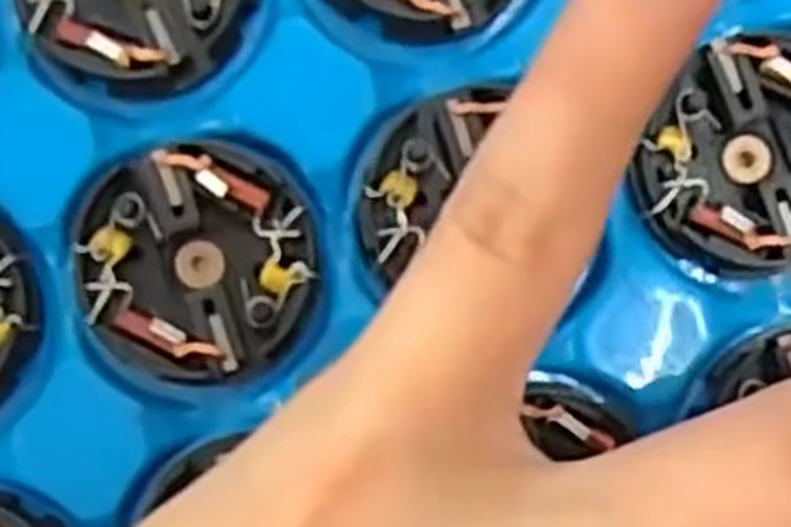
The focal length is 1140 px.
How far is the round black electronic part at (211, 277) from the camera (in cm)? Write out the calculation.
Edges: (71, 261), (320, 261)
True size ≈ 3.3 cm
Size in the image = 320 - 71 = 249 px
Distance = focal length × true size / size in the image = 1140 × 3.3 / 249 = 15.1 cm
